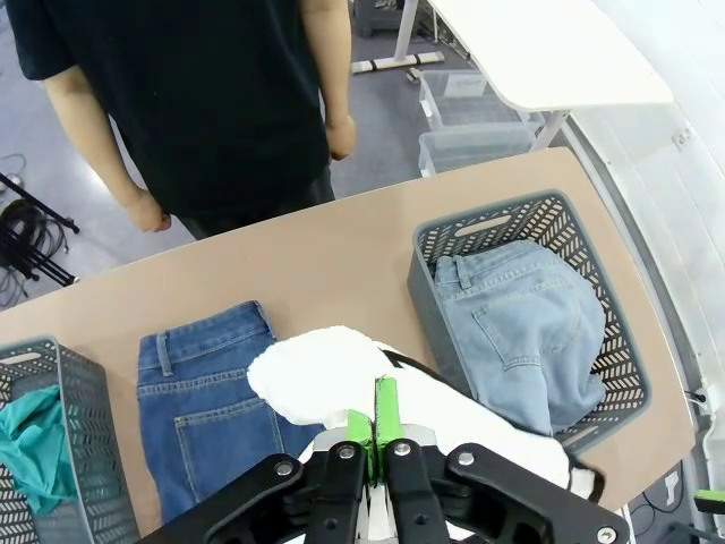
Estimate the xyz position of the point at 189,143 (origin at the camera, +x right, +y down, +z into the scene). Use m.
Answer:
(-0.248, -0.189, 0.536)

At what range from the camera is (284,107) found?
0.56m

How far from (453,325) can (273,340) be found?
22.1cm

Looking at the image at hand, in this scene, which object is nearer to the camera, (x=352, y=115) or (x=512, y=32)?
(x=512, y=32)

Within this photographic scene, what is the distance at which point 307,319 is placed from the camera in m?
0.53

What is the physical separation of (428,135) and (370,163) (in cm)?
27.3

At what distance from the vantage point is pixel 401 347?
1.724ft

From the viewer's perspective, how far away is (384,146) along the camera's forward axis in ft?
5.52

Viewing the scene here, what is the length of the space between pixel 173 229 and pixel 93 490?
1300mm

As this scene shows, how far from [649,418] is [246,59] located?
0.77 meters

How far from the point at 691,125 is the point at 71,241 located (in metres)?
2.57

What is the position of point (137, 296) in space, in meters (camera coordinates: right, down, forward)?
(-0.322, 0.032, 0.530)

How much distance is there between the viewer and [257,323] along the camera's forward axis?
495mm

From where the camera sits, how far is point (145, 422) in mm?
435

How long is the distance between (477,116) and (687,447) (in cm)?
159.1

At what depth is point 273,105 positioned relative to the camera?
1.777 feet

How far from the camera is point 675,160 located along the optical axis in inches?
49.43

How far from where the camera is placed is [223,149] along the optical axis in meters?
0.57

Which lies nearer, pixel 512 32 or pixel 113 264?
pixel 512 32

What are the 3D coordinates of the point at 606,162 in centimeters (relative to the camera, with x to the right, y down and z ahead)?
(117.1, -53.1, 165.9)

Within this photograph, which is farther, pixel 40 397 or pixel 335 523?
pixel 40 397

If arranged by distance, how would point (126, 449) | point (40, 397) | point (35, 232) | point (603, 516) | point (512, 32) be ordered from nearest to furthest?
point (603, 516) → point (40, 397) → point (126, 449) → point (512, 32) → point (35, 232)

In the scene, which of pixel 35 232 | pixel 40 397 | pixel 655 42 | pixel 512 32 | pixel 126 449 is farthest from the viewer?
pixel 35 232
